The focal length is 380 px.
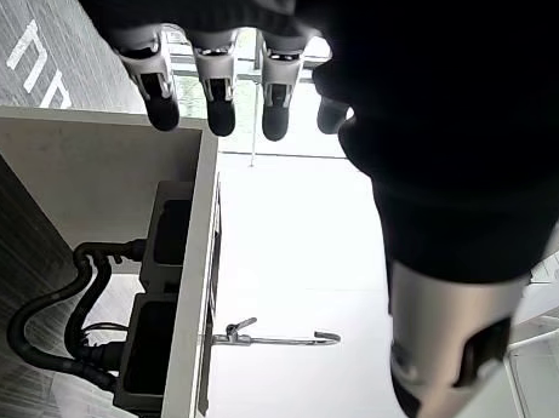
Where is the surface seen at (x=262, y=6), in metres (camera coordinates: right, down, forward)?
(-0.003, -0.041, 0.078)

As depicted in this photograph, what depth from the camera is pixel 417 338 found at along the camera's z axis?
7.3 centimetres

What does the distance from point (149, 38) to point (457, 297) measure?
9.6 centimetres

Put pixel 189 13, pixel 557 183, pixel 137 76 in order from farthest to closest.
pixel 137 76
pixel 189 13
pixel 557 183

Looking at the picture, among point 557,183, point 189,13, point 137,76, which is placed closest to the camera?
point 557,183

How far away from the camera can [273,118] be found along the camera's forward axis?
0.566ft

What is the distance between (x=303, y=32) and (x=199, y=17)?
24 mm

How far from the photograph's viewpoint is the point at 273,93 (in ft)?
0.518

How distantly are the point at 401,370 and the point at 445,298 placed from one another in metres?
0.028

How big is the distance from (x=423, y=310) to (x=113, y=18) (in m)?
0.086

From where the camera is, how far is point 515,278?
61 mm

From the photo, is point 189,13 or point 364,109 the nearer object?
point 364,109

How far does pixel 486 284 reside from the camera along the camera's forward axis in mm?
62

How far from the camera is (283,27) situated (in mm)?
86

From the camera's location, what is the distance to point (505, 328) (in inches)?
2.68

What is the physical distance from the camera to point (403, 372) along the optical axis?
0.084 meters

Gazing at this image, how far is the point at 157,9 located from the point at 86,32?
2236mm

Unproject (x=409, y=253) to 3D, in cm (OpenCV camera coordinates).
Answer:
(2.2, 0.8, 6.5)

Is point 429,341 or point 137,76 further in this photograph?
point 137,76

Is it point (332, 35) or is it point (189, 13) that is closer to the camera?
point (332, 35)

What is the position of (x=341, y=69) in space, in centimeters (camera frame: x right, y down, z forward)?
(0.9, -2.1, 5.8)

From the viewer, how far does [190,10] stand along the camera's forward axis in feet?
0.262

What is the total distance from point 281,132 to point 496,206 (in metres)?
0.142
